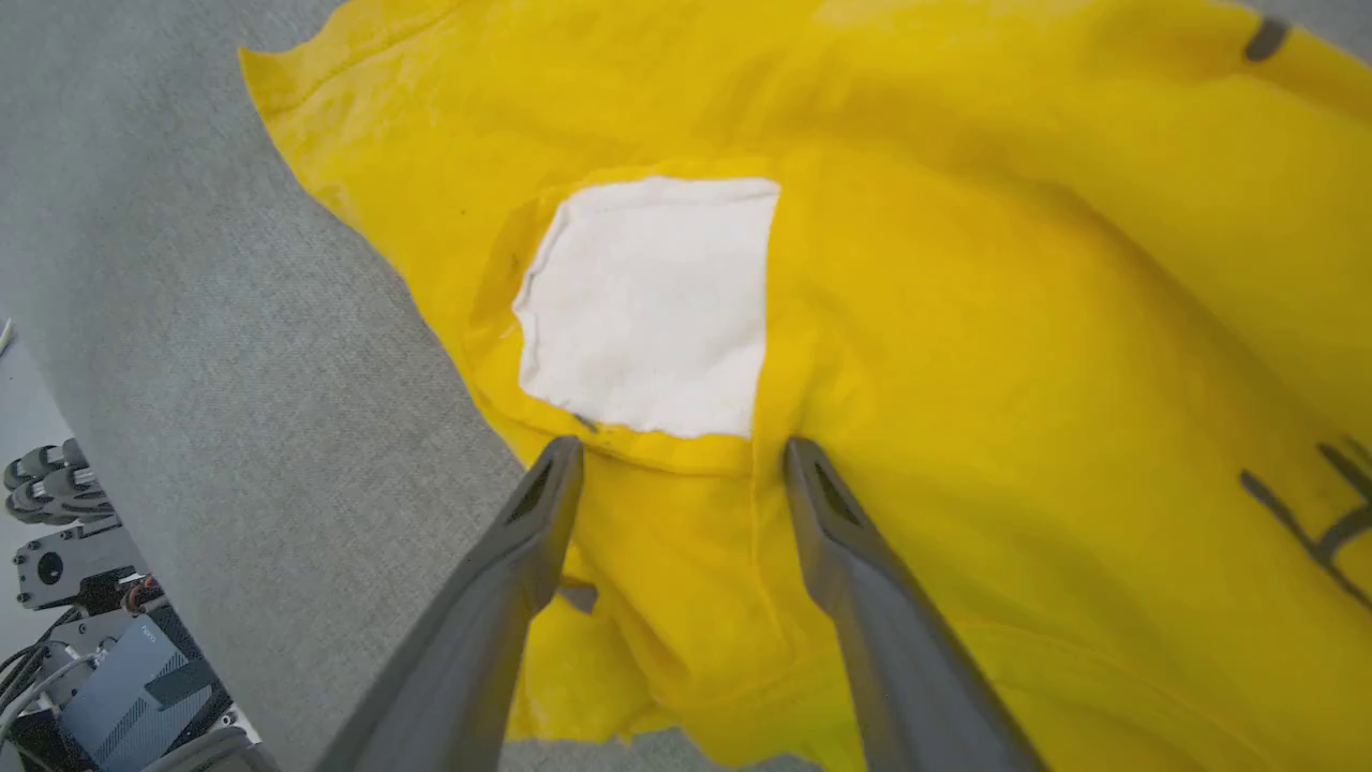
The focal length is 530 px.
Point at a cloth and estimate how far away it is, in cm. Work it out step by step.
Pixel: (640, 307)
Edge pixels: (630, 427), (651, 179)
Apparent span = √((651 - 630)² + (427 - 179)²) = 249 px
Actual span ≈ 5.8 cm
Depth = focal length · actual span / apparent span = 530 · 5.8 / 249 = 12.3 cm
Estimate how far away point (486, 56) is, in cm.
13.4
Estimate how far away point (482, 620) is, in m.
0.069
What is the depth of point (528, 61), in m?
0.131
